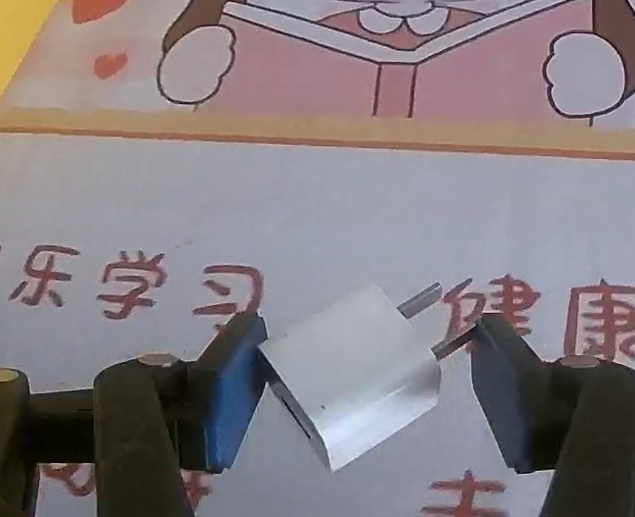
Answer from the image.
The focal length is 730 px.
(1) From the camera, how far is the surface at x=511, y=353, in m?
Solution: 0.109 metres, roughly.
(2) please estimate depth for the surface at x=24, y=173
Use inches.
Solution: 11.4 inches from the camera.
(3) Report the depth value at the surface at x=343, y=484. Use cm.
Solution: Roughly 20.8 centimetres from the viewpoint.
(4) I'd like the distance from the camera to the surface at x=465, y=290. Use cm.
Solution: About 23.0 centimetres from the camera.
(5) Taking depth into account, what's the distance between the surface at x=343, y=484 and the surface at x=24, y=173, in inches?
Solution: ~7.2 inches
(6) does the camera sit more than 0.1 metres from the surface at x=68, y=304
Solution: Yes.
